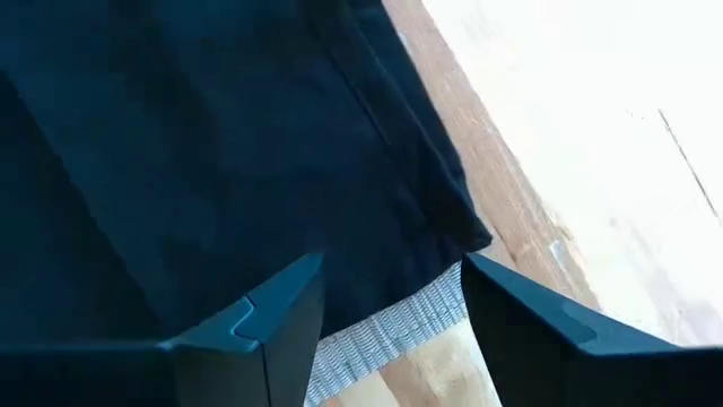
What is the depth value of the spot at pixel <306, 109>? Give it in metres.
About 0.137m

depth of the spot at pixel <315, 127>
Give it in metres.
About 0.137m

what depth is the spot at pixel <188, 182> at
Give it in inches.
About 5.2in

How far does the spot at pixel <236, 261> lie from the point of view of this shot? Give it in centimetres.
About 13.4cm

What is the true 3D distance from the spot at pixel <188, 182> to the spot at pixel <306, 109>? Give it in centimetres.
About 5.1cm

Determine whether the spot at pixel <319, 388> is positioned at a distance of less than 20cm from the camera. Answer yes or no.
Yes

